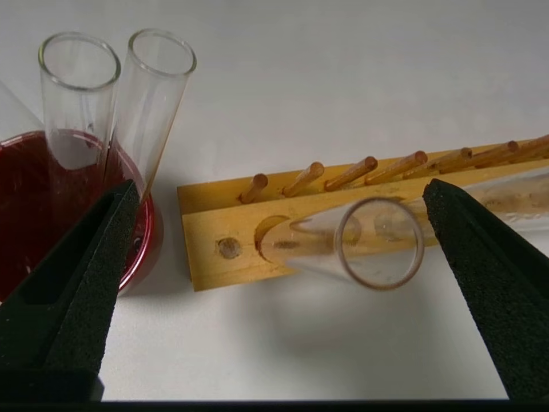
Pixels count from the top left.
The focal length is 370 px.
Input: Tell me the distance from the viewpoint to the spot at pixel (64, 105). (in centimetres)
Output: 8.9 cm
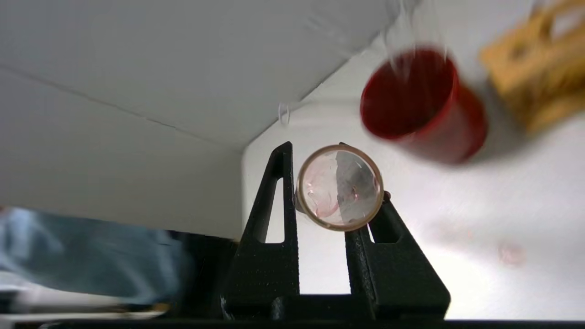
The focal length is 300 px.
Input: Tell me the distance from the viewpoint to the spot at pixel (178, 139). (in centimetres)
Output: 54.9 cm
